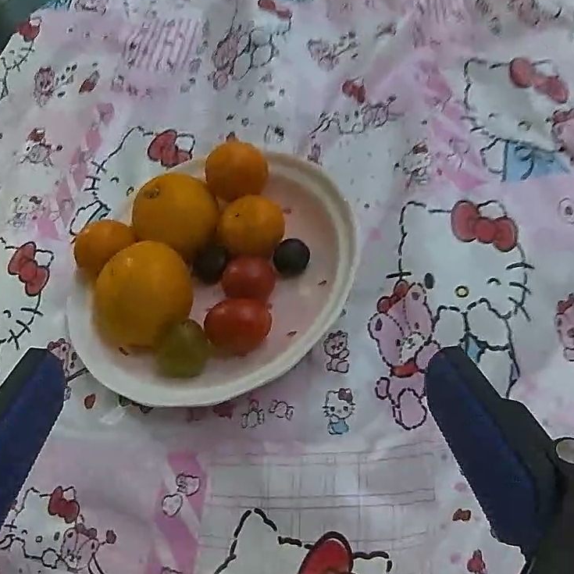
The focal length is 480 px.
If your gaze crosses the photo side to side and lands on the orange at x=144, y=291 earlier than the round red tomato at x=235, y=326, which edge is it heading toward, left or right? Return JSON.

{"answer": "right"}

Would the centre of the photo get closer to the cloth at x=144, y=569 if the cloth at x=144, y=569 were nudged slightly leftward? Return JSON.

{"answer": "no"}

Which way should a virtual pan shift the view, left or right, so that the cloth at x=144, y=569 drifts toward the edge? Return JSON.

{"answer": "right"}

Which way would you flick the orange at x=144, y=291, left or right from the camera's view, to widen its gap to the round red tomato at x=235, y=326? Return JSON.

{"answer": "left"}

